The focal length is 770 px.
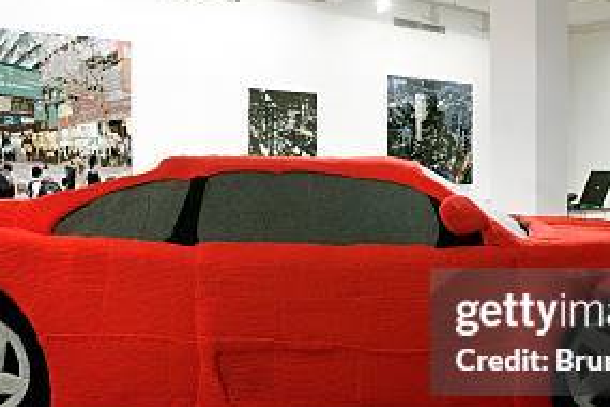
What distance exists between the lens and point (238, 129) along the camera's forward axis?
7.81 m

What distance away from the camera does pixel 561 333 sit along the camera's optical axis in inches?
111

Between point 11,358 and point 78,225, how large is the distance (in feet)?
1.86

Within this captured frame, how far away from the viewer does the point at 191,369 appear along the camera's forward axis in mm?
2863

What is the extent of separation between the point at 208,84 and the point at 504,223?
488 centimetres

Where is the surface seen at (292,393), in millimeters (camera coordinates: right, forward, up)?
(-47, 2849, -699)

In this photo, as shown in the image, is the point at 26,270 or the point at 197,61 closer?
the point at 26,270

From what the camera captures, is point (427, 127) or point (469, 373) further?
point (427, 127)

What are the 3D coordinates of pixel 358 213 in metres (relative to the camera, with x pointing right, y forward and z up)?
(0.21, 2.97, -0.04)

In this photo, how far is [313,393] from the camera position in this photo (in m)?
2.84

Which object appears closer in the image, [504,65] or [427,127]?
[504,65]

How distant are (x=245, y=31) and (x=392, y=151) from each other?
2394mm

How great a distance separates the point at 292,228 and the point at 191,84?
4757mm

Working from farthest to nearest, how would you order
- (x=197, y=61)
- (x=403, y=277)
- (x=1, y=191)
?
(x=197, y=61) > (x=1, y=191) > (x=403, y=277)

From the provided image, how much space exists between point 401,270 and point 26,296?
141 centimetres

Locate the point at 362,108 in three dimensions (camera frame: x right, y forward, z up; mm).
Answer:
(669, 8822, 1105)

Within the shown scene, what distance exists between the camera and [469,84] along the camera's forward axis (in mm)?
9977

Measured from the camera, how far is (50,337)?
289 cm

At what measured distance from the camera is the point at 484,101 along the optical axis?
10.2m

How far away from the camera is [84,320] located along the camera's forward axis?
2.89 metres

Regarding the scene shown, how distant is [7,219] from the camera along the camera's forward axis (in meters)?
3.21

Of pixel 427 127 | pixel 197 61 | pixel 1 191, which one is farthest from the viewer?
pixel 427 127

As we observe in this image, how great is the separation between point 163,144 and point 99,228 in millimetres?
4273
